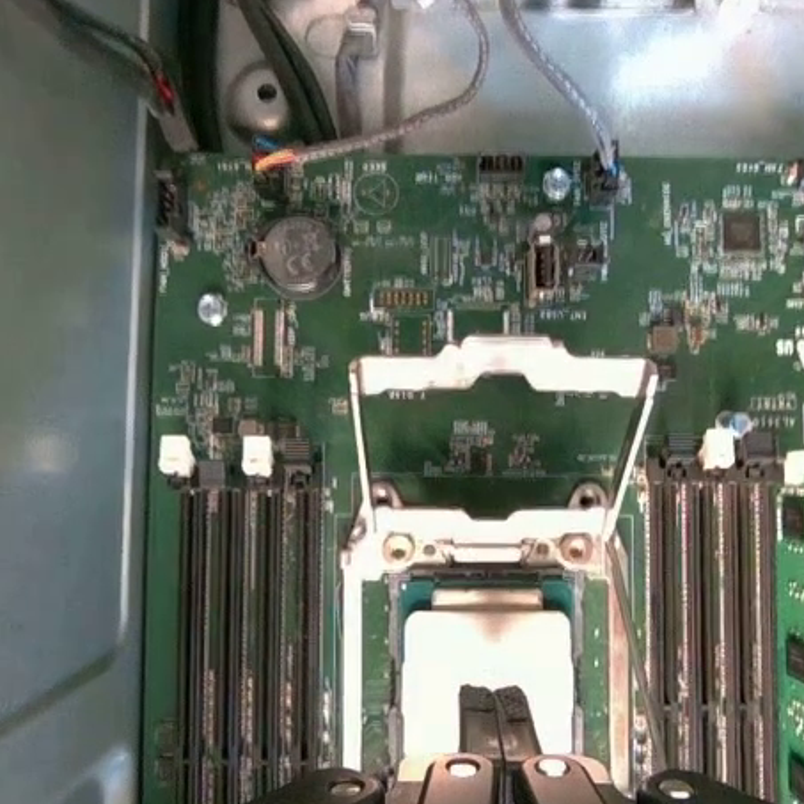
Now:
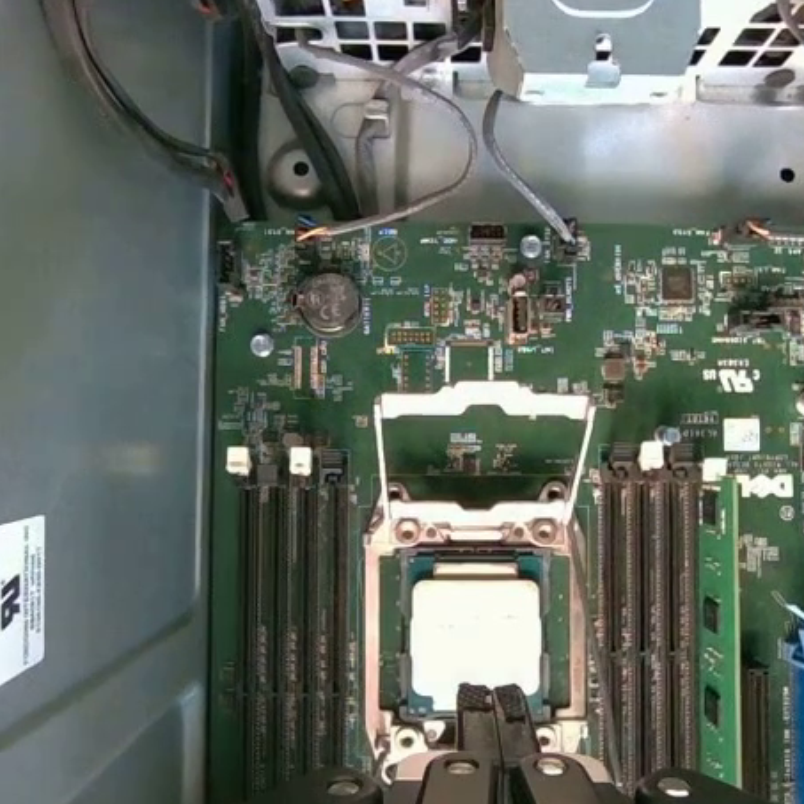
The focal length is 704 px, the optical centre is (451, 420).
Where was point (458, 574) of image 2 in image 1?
[464, 604]
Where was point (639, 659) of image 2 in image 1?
[701, 714]
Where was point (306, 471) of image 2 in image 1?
[264, 469]
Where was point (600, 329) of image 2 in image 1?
[645, 288]
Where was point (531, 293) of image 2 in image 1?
[558, 242]
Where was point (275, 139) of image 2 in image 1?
[236, 59]
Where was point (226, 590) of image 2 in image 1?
[163, 624]
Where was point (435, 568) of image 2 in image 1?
[434, 597]
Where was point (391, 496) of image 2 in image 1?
[377, 501]
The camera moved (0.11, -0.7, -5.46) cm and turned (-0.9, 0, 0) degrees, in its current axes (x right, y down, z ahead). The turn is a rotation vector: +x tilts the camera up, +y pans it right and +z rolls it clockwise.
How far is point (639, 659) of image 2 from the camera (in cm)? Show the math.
Same point in image 1: (701, 714)
Lens distortion: small
With the camera's turn undone = (701, 714) rotated by (0.9, 0, 0) degrees = (699, 701)
Parallax in x = 699 - 639 = 60 px
Pixels from centre = 699 - 451 = 248 px
Depth = (focal length · move right - pixels from centre · move ahead) / parallax = (704 · 0.11 - 248 · (-5.46)) / 60 = (77.44 - (-1354.08)) / 60 = 1431.52 / 60 = 23.9 cm
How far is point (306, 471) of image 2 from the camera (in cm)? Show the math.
Same point in image 1: (264, 469)
Lens distortion: small
With the camera's turn undone = (264, 469) rotated by (0.9, 0, 0) degrees = (264, 458)
Parallax in x = 264 - 306 = -42 px
Pixels from centre = 264 - 451 = -187 px
Depth = (focal length · move right - pixels from centre · move ahead) / parallax = (704 · 0.11 - (-187) · (-5.46)) / (-42) = (77.44 - 1021.02) / (-42) = -943.58 / (-42) = 22.5 cm
